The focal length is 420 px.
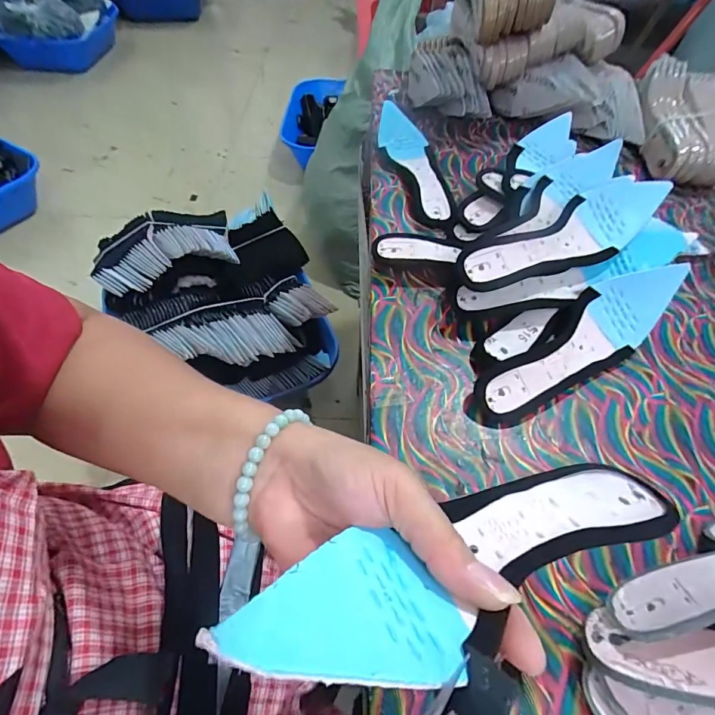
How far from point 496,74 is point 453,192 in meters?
0.200

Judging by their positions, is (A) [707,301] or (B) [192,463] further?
(A) [707,301]

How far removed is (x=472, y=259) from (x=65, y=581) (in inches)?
16.12

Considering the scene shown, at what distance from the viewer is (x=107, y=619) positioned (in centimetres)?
28.7

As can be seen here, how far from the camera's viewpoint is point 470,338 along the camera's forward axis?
0.406 meters

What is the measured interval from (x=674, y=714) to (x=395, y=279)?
0.386 meters

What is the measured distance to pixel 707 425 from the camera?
36.2 cm

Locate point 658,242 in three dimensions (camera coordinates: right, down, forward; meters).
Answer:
(0.298, -0.115, 0.412)

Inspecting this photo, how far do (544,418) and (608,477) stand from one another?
0.124 m

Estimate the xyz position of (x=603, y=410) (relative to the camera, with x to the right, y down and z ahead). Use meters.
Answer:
(0.218, 0.047, 0.368)

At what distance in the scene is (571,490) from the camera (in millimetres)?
225

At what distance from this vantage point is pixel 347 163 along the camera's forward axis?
128.1 centimetres

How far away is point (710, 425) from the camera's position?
1.189 ft

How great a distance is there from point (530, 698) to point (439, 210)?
467 mm

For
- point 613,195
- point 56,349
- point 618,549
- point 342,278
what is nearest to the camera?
point 56,349

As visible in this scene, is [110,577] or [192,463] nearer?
[192,463]

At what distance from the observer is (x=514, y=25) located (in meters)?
0.549

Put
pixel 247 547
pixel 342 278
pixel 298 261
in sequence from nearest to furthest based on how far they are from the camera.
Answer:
pixel 247 547, pixel 298 261, pixel 342 278

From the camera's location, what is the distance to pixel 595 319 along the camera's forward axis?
15.65 inches

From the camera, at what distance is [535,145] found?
0.562m

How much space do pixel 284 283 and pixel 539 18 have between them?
67.0 cm

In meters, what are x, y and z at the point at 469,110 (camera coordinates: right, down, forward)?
(0.170, -0.374, 0.630)

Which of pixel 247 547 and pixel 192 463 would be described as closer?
pixel 192 463
